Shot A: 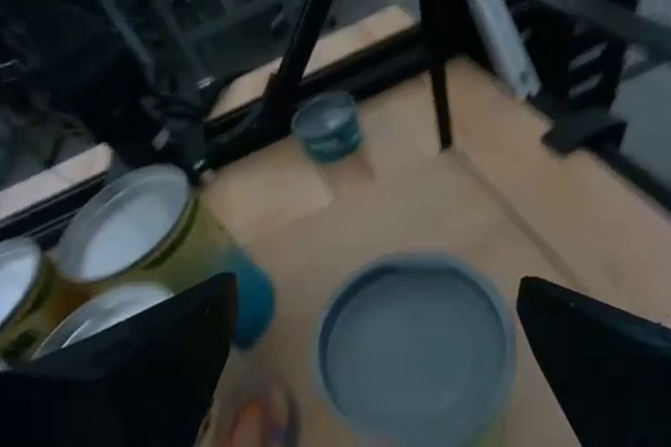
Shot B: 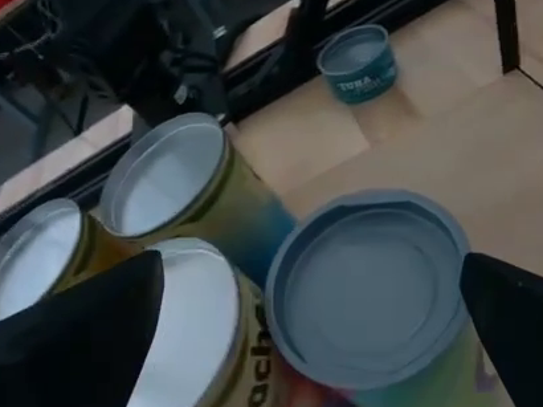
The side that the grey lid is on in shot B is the right.
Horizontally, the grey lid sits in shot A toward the left.
